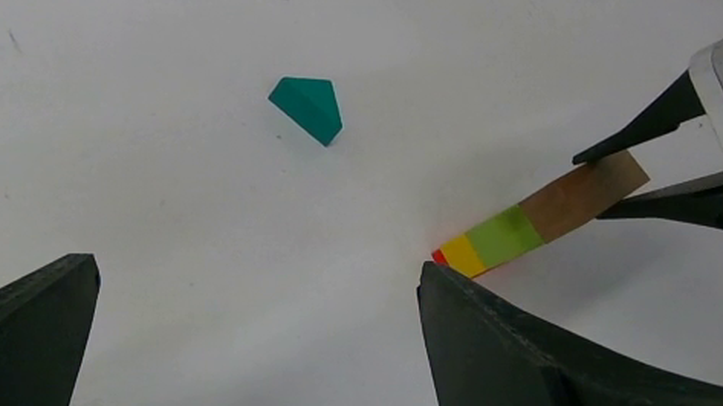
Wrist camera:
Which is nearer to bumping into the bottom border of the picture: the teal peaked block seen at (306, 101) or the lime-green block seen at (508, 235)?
the lime-green block

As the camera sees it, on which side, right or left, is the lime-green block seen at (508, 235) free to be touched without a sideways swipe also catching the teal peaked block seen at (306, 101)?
right

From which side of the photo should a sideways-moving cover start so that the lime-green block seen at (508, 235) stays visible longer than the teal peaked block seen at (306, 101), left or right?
left

